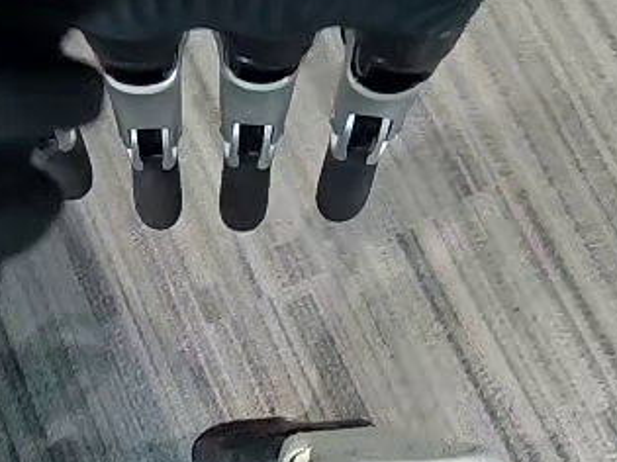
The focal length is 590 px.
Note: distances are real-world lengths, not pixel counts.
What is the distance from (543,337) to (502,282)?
65mm

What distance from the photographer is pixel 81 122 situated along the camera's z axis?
2.50 inches

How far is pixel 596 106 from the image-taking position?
0.683 m

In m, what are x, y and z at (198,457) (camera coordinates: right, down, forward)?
(-0.080, 0.171, 0.421)

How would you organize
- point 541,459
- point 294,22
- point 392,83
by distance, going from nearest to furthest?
point 294,22, point 392,83, point 541,459

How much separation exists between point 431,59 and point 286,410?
0.484 meters

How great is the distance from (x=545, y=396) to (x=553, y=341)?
5.4cm

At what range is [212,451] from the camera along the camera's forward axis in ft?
1.331

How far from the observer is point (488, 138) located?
0.666m

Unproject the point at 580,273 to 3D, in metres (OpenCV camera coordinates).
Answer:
(0.259, 0.046, 0.634)

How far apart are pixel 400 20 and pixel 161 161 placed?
0.101 meters

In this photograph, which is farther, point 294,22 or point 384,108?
point 384,108

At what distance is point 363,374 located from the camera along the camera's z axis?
0.593 meters

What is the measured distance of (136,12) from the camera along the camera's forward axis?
2.85 inches

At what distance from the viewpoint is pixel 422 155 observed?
65.8 centimetres

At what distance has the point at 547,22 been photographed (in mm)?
706

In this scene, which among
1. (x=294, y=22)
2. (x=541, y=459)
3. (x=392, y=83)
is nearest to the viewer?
(x=294, y=22)

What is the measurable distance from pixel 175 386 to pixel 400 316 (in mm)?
237

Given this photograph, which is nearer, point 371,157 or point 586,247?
point 371,157

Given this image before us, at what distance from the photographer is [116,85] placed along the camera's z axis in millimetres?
136

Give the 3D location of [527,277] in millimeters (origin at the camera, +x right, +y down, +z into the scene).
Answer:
(211, 49, 630)

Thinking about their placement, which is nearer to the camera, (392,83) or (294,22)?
(294,22)
